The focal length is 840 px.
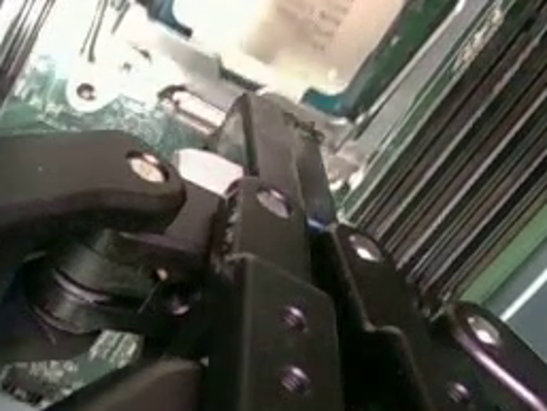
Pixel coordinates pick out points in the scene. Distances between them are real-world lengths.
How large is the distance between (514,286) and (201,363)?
15.3 cm

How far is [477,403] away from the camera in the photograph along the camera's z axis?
0.321 feet

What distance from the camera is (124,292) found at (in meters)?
0.11

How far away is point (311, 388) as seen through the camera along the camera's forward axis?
0.08m

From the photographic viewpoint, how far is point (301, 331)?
92 millimetres

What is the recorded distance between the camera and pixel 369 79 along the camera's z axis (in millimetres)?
195

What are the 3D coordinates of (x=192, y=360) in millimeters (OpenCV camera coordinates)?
(-9, 17, 93)

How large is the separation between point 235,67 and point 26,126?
0.176ft

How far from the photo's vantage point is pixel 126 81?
190mm

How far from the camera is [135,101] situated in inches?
7.64

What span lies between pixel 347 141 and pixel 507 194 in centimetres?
4.3

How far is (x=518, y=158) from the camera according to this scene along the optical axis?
20.8 centimetres

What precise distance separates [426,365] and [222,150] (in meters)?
0.07

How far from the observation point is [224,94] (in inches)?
7.55

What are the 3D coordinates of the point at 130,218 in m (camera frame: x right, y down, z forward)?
(-0.018, 0.002, 0.105)

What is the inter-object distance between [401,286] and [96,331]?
4.4 centimetres

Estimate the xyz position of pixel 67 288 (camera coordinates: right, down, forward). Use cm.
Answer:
(-2.6, 1.1, 10.6)
